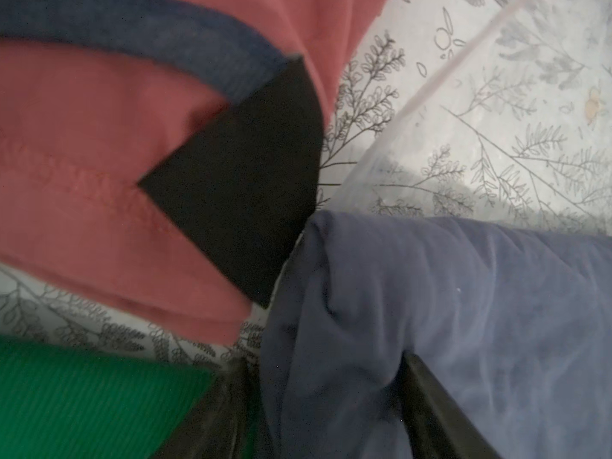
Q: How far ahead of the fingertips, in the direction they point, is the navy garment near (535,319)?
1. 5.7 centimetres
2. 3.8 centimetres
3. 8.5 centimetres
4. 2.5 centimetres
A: 4. 2.5 centimetres
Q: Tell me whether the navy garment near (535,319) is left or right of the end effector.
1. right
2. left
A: 1. right
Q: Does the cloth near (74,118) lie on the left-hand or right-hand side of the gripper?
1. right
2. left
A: 2. left
